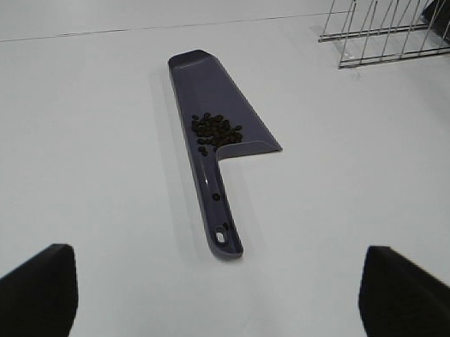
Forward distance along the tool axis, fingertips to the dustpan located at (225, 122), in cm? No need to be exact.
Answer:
42 centimeters
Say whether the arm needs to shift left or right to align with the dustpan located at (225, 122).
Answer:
right
